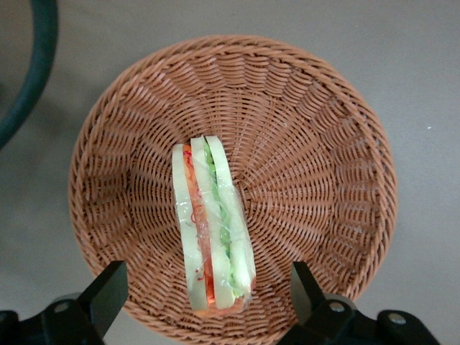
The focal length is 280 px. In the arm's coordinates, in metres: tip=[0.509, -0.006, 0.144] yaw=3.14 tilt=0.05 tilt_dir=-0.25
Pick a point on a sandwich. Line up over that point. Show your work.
Sandwich: at (213, 223)
Where the gripper would land: (217, 238)
Gap right in the image ≈ -0.004 m
Gap up in the image ≈ 0.008 m
Image right, in the arm's axes = (cos(yaw), sin(yaw)) = (cos(3.14), sin(3.14)) = (-1.000, 0.002)
Image up, in the arm's axes = (-sin(yaw), cos(yaw)) = (-0.002, -1.000)
Move = gap right × image right + gap up × image up = -0.004 × (-1.000, 0.002) + 0.008 × (-0.002, -1.000) = (0.004, -0.008) m
Goal = tip + move = (0.509, -0.006) + (0.004, -0.008) = (0.513, -0.014) m
Length of the move = √(0.004² + (-0.008)²) = 0.009 m
Lined up before the move (within 0.02 m)? 0.009 < 0.02, so yes
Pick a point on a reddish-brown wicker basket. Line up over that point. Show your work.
Reddish-brown wicker basket: at (309, 180)
Where the gripper would land: (217, 238)
Gap right in the image ≈ 0.085 m
Gap up in the image ≈ 0.029 m
Image right, in the arm's axes = (cos(yaw), sin(yaw)) = (cos(3.14), sin(3.14)) = (-1.000, 0.002)
Image up, in the arm's axes = (-sin(yaw), cos(yaw)) = (-0.002, -1.000)
Move = gap right × image right + gap up × image up = 0.085 × (-1.000, 0.002) + 0.029 × (-0.002, -1.000) = (-0.085, -0.029) m
Goal = tip + move = (0.509, -0.006) + (-0.085, -0.029) = (0.424, -0.035) m
Length of the move = √((-0.085)² + (-0.029)²) = 0.090 m
Lined up before the move (within 0.02 m)? 0.090 ≥ 0.02, so no
